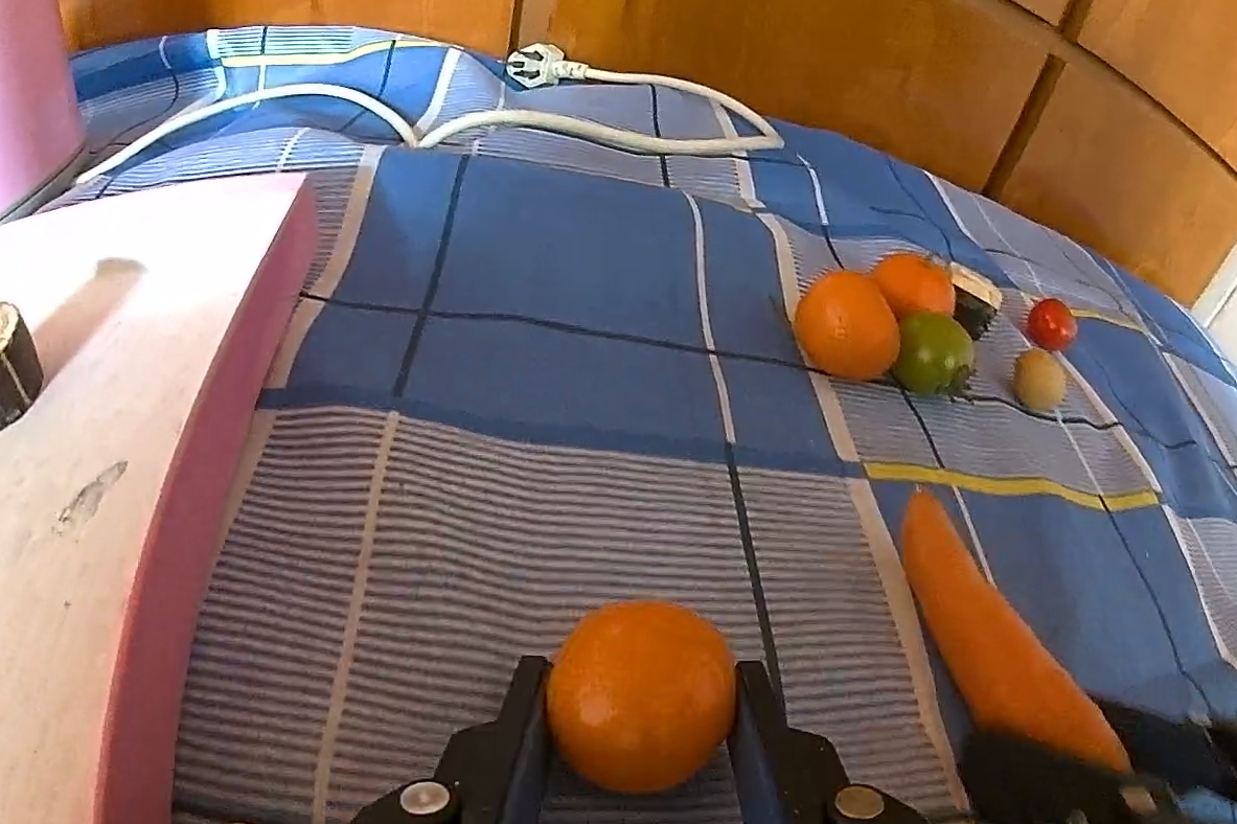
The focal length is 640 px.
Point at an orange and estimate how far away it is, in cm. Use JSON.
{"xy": [640, 697], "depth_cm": 9.6}
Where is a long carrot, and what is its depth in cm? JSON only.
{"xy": [1011, 684], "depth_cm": 12.7}
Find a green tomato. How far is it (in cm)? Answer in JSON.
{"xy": [936, 348], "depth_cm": 20.7}
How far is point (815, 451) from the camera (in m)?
0.189
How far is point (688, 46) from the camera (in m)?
0.340
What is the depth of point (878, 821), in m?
0.071
